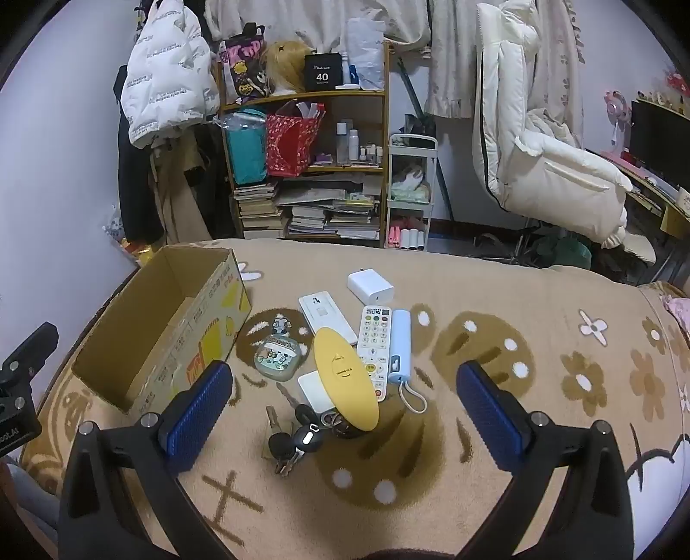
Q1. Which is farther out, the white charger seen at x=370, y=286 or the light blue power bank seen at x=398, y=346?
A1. the white charger

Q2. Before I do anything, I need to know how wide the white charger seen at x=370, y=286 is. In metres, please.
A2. around 0.072 m

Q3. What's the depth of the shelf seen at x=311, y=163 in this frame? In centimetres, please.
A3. around 100.5 cm

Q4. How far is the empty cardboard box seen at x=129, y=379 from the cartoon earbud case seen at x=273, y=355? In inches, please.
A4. around 9.1 in

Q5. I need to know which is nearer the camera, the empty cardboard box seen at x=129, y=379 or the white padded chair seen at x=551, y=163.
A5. the empty cardboard box

